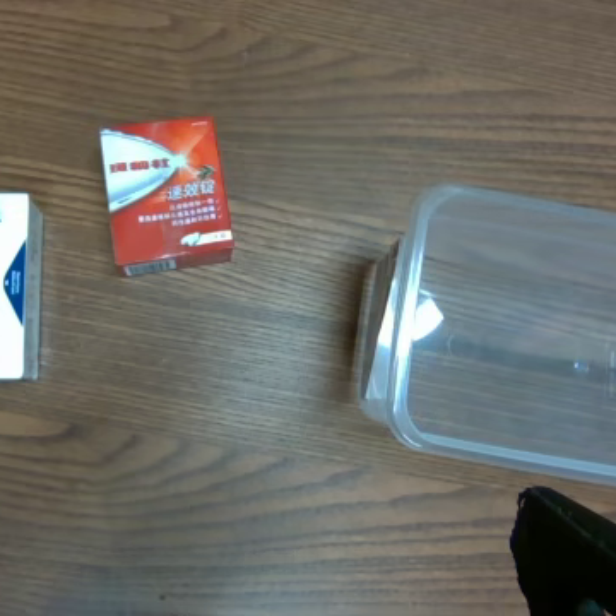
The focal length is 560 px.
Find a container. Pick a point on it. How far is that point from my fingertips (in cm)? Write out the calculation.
Where the fingertips would meet: at (241, 507), depth ≈ 9.5 cm
Container: at (558, 315), depth ≈ 37.5 cm
Ahead = object depth - fingertip depth = 37.5 - 9.5 = 28.0 cm
Right of the fingertips ≈ 21.3 cm
Down from the fingertips ≈ -3.0 cm
Distance = √(ahead² + right² + down²) = √(28.0² + 21.3² + (-3.0)²) = 35.3 cm
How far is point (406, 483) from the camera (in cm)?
35.0
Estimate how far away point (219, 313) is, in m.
0.36
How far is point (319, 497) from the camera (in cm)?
34.4
